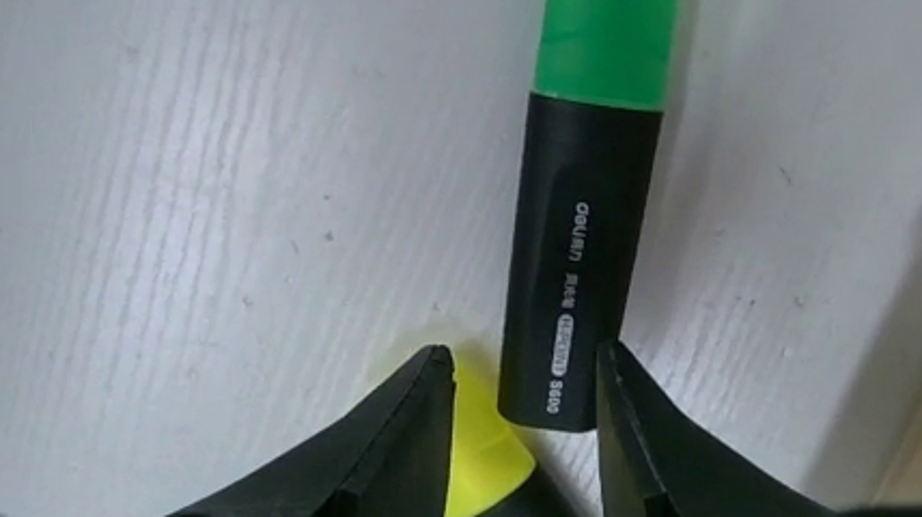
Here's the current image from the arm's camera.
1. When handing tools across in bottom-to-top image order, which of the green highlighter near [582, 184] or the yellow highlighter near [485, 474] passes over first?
the yellow highlighter
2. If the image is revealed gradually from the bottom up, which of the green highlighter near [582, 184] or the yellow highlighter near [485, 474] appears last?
the green highlighter
